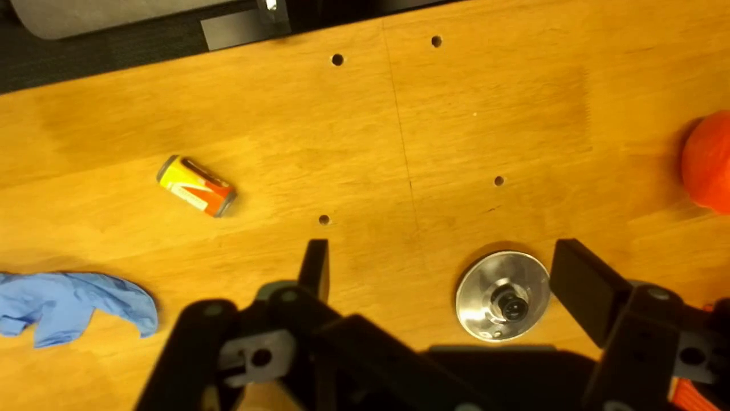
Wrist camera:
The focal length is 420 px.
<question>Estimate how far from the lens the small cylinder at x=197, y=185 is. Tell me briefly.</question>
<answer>It's about 31.9 cm away.</answer>
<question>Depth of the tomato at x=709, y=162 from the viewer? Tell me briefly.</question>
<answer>I'd estimate 34.8 cm.</answer>
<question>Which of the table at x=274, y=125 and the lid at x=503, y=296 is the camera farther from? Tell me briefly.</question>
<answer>My answer is the lid.</answer>
